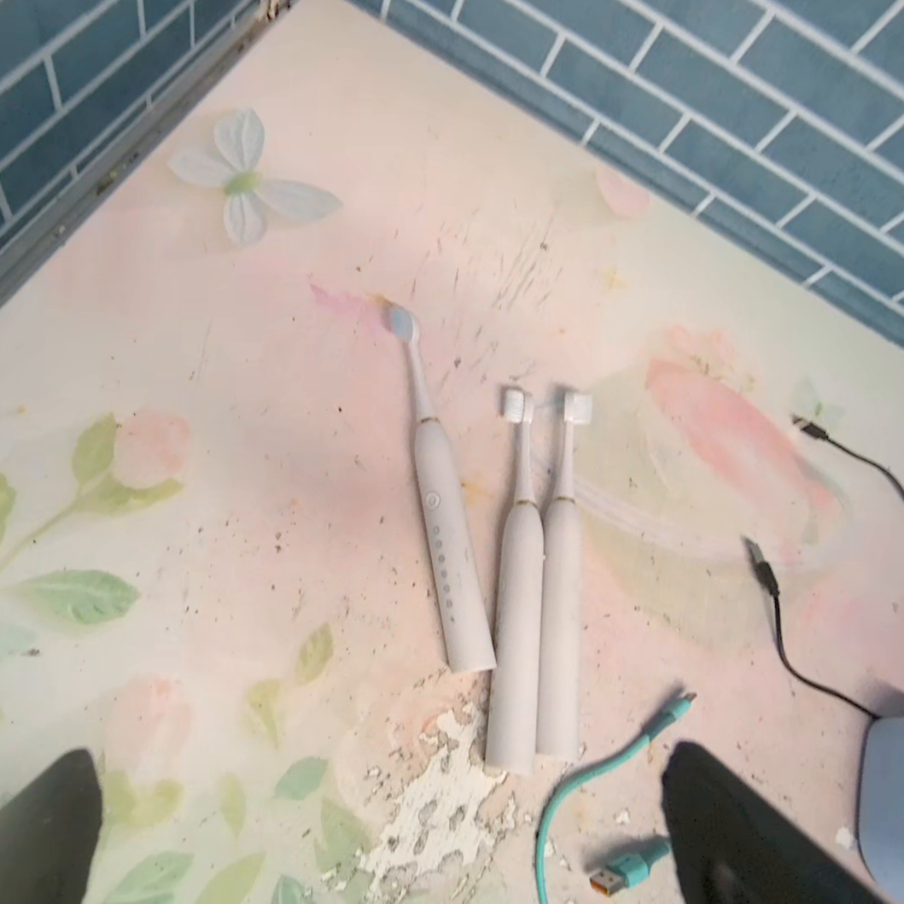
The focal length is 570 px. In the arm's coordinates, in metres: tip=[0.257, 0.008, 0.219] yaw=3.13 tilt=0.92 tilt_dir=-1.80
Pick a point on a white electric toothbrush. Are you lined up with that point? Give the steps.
White electric toothbrush: at (562, 574)
Spot straight below the gripper: (259, 722)
Gap right in the image ≈ 0.164 m
Gap up in the image ≈ 0.072 m
Image right, in the arm's axes = (cos(yaw), sin(yaw)) = (cos(3.13), sin(3.13)) = (-1.000, 0.012)
Image up, in the arm's axes = (-sin(yaw), cos(yaw)) = (-0.012, -1.000)
Move = gap right · image right + gap up · image up = 0.164 · (-1.000, 0.012) + 0.072 · (-0.012, -1.000) = (-0.165, -0.070) m
New position = tip + move = (0.257, 0.008) + (-0.165, -0.070) = (0.092, -0.062) m
Length of the move = √((-0.165)² + (-0.070)²) = 0.179 m
Lined up (within 0.02 m)? 0.179 ≥ 0.02, so no
